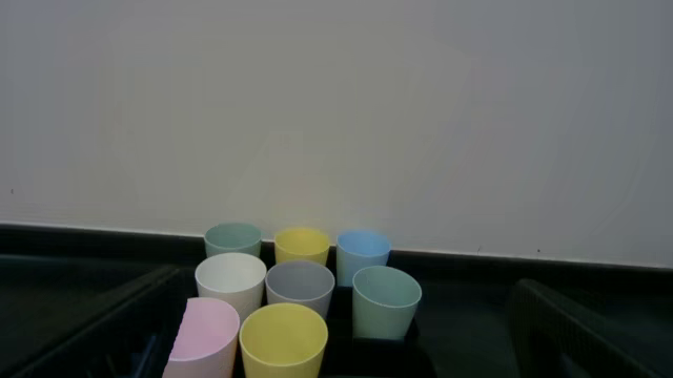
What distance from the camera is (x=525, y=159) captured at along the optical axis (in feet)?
1.639

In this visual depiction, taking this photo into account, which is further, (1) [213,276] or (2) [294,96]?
(2) [294,96]

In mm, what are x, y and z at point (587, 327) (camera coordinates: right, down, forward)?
(47, 25, 62)

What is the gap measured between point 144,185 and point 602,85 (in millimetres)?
670

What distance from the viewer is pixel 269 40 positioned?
1.467 feet

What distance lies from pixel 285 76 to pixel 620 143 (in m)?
0.503

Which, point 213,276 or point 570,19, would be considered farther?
point 570,19

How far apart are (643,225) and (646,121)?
17.1 centimetres

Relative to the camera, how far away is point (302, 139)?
476 millimetres

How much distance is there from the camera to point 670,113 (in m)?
0.495

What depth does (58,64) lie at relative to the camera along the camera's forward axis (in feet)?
1.500

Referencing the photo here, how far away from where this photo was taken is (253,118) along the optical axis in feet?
1.548

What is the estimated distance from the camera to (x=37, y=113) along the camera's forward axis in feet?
1.561

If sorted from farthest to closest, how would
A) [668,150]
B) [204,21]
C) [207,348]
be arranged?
[668,150] → [204,21] → [207,348]

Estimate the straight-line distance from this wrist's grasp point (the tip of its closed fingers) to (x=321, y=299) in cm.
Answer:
25.5

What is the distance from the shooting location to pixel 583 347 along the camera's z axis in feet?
0.199

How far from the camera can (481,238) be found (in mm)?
533

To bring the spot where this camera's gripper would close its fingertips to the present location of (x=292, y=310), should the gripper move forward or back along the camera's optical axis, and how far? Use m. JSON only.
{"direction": "forward", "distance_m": 0.224}

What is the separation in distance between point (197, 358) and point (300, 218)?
273 millimetres

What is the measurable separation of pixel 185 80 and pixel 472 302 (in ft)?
1.687

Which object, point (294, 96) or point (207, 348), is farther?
point (294, 96)

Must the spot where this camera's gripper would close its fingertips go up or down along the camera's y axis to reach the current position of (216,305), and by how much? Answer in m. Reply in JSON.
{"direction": "down", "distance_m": 0.073}

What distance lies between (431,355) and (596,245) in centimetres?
36.9

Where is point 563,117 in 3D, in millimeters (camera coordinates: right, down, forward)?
(337, -105, 486)

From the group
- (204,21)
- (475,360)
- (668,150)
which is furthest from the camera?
(668,150)

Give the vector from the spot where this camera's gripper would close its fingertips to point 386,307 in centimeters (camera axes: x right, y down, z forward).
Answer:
(5.6, 7.8, 23.4)

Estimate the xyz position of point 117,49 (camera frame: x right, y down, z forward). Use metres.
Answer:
(-0.283, -0.188, 0.452)
